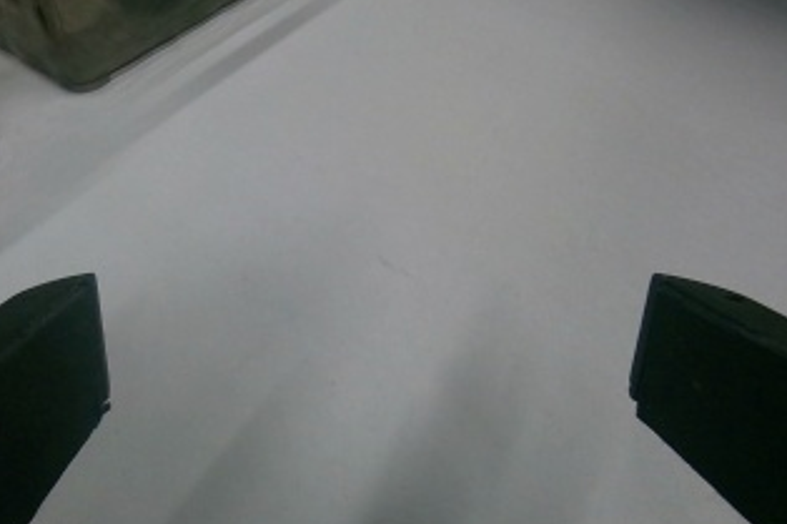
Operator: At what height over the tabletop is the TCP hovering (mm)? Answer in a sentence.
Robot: I'd estimate 35 millimeters.
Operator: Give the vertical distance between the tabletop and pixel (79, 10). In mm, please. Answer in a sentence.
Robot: Its height is 30 millimeters.
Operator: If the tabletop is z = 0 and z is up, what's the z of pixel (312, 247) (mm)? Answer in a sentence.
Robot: Its height is 0 millimeters.
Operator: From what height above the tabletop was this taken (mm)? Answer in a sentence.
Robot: The camera is at 127 millimeters.
